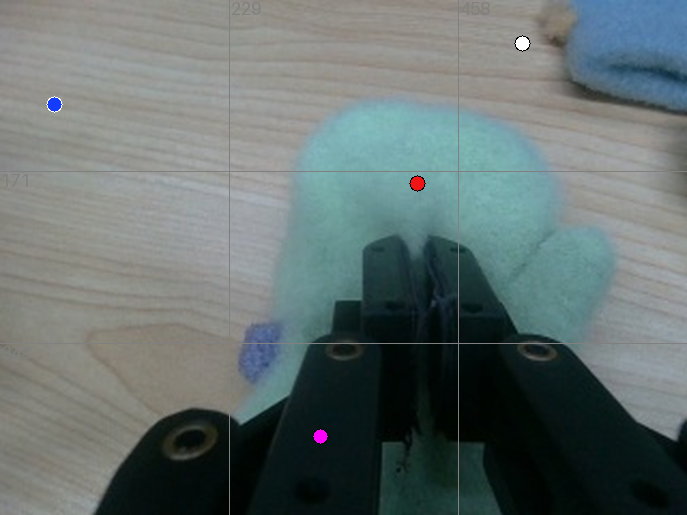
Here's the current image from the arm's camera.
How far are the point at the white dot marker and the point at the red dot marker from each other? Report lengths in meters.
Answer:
Roughly 0.11 metres.
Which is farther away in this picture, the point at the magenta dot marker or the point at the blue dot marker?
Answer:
The point at the blue dot marker.
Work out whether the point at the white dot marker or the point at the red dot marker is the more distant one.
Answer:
The point at the white dot marker.
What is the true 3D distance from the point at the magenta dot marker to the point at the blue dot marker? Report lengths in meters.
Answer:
Roughly 0.17 metres.
